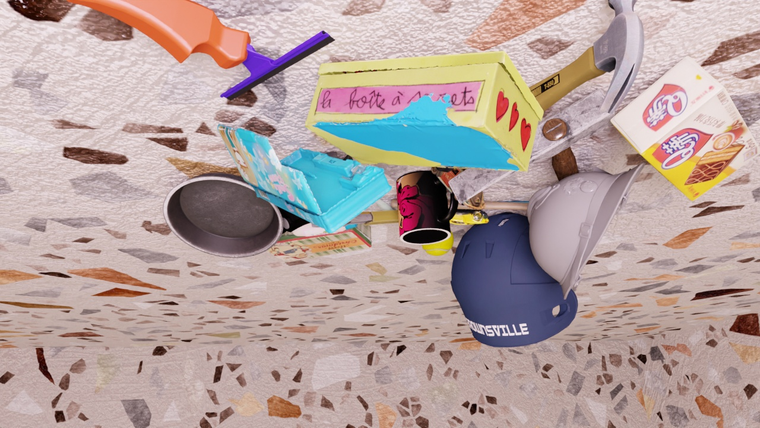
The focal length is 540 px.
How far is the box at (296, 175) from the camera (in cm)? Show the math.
Endpoints: (222, 139), (391, 187)
Physical size ≈ 21.2 cm
Size in pixels = √((391 − 222)² + (187 − 139)²) = 176 px
Depth = focal length × physical size ÷ size in pixels = 540 × 21.2 ÷ 176 = 65.0 cm
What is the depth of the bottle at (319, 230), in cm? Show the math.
Endpoints: (293, 234), (372, 217)
Physical size ≈ 14.6 cm
Size in pixels = √((372 − 293)² + (234 − 217)²) = 81 px
Depth = focal length × physical size ÷ size in pixels = 540 × 14.6 ÷ 81 = 97.3 cm
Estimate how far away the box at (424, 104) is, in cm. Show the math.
Endpoints: (311, 101), (542, 113)
Physical size ≈ 24.3 cm
Size in pixels = √((542 − 311)² + (113 − 101)²) = 231 px
Depth = focal length × physical size ÷ size in pixels = 540 × 24.3 ÷ 231 = 56.8 cm
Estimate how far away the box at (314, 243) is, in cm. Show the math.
Endpoints: (269, 250), (370, 236)
Physical size ≈ 20.1 cm
Size in pixels = √((370 − 269)² + (250 − 236)²) = 102 px
Depth = focal length × physical size ÷ size in pixels = 540 × 20.1 ÷ 102 = 106.4 cm
